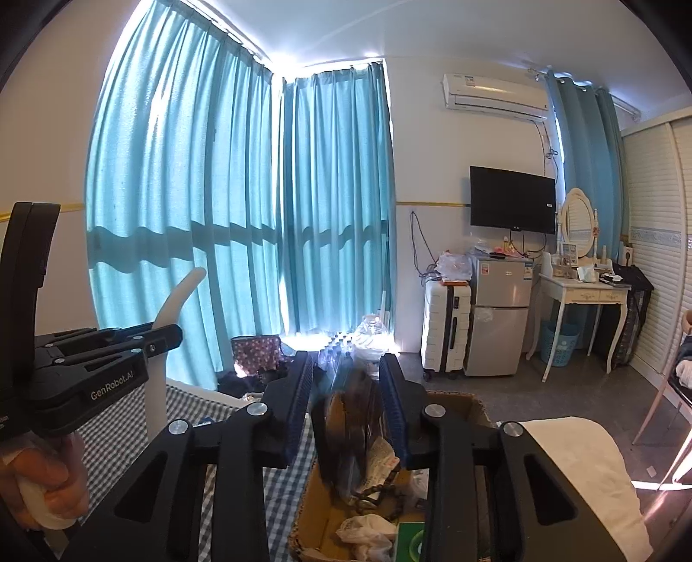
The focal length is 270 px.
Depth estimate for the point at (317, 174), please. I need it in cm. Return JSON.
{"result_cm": 197.6}
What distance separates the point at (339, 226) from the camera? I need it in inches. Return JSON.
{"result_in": 80.0}
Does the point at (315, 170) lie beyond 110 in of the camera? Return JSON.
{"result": false}
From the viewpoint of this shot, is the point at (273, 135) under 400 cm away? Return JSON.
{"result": true}
